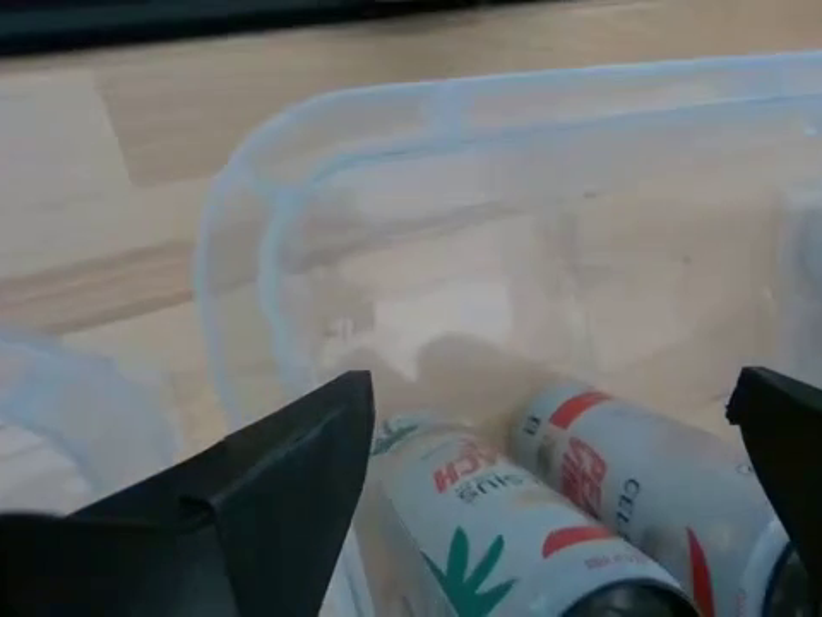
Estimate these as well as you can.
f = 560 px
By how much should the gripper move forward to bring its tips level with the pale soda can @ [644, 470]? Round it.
6 cm from the fingertips.
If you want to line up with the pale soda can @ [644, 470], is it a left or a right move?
It's right for the pale soda can @ [644, 470].
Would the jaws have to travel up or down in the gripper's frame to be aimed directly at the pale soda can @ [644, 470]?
It's down in the gripper's frame.
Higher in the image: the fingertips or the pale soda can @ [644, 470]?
The fingertips are higher in the image.
